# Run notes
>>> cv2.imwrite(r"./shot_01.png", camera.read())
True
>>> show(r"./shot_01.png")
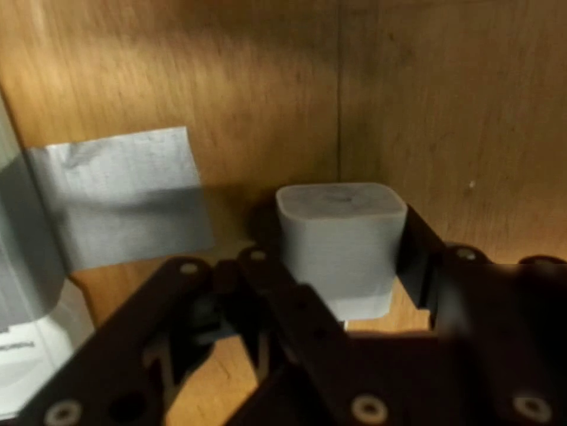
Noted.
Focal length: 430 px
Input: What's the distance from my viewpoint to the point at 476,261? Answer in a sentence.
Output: From where the picture was taken, the point at 476,261 is about 12.6 cm away.
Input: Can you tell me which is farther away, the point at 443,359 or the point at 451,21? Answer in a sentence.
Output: Of the pair the point at 443,359 and the point at 451,21, the one farther out is the point at 451,21.
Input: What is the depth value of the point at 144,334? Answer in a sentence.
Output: The camera is separated from the point at 144,334 by 9.1 cm.
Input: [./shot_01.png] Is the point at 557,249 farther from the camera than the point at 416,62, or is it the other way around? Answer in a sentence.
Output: Of the point at 557,249 and the point at 416,62, the one sitting further away is the point at 557,249.
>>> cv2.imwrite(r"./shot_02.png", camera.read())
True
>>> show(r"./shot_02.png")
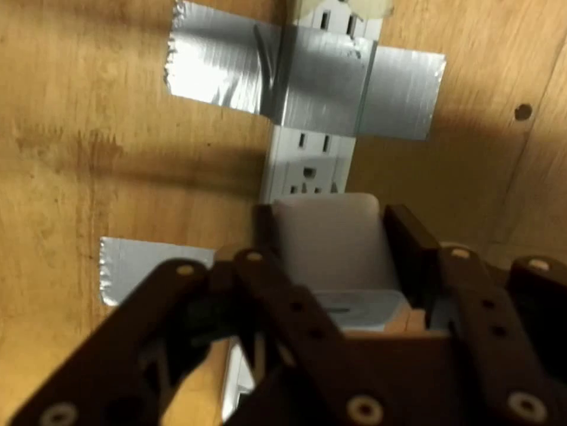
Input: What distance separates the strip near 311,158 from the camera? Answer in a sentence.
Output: From the lens, the strip near 311,158 is about 23.1 cm away.
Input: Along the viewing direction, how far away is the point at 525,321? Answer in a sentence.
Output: The point at 525,321 has a depth from the camera of 12.1 cm.
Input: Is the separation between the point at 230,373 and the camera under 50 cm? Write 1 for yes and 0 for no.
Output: 1
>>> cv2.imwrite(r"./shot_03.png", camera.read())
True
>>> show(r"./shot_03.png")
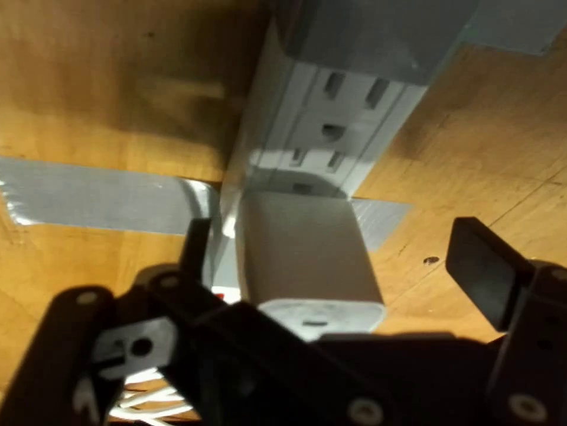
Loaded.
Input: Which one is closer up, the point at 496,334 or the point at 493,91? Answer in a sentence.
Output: Measured from the camera, the closer of the point at 496,334 and the point at 493,91 is the point at 493,91.
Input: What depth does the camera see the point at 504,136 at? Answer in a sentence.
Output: From where the picture was taken, the point at 504,136 is about 18.5 cm away.
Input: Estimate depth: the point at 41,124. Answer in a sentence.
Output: The distance from the camera to the point at 41,124 is 15.8 cm.
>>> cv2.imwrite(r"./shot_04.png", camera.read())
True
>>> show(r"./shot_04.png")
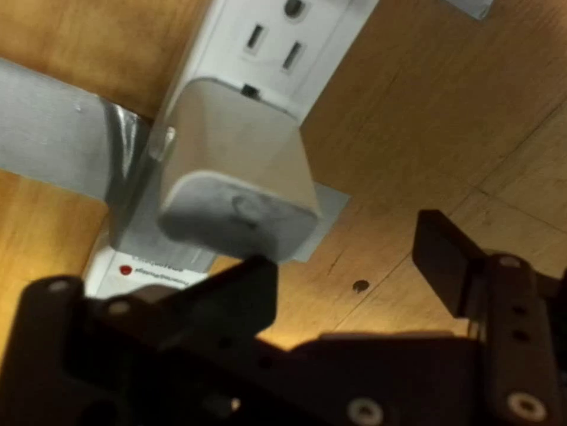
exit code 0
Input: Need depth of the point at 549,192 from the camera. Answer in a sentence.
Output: Along the camera's viewing axis, the point at 549,192 is 22.7 cm out.
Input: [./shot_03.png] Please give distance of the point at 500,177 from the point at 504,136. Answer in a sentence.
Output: The direct distance between the point at 500,177 and the point at 504,136 works out to 2.9 cm.
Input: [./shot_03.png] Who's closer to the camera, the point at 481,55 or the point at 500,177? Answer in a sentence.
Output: In the comparison between the point at 481,55 and the point at 500,177, the closer to the camera is the point at 481,55.
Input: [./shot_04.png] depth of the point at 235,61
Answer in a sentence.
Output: The z-distance from the camera to the point at 235,61 is 13.4 cm.
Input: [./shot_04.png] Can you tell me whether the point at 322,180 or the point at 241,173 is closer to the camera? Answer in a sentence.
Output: Between the point at 322,180 and the point at 241,173, the one that comes first in depth is the point at 241,173.
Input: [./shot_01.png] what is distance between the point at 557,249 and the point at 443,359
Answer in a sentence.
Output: From the point at 557,249 to the point at 443,359 it is 15.6 cm.
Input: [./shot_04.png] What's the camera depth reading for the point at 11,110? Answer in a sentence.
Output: From the look of it, the point at 11,110 is 16.3 cm from the camera.
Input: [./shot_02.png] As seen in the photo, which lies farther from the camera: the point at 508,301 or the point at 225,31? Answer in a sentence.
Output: Of the point at 508,301 and the point at 225,31, the more distant from the viewpoint is the point at 225,31.
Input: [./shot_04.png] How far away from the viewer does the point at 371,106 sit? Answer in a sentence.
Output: The camera sees the point at 371,106 at a depth of 18.3 cm.
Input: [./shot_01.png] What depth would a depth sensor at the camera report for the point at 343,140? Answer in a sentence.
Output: The point at 343,140 is at a depth of 16.6 cm.
